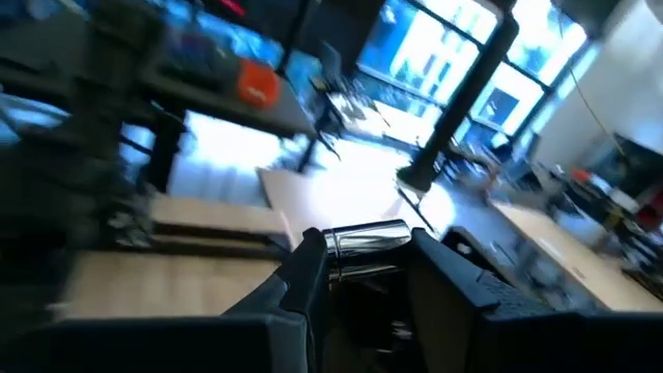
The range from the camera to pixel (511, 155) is 4103 mm.
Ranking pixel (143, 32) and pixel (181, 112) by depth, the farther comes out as pixel (181, 112).
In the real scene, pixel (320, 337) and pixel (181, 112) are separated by 898 mm, point to point.
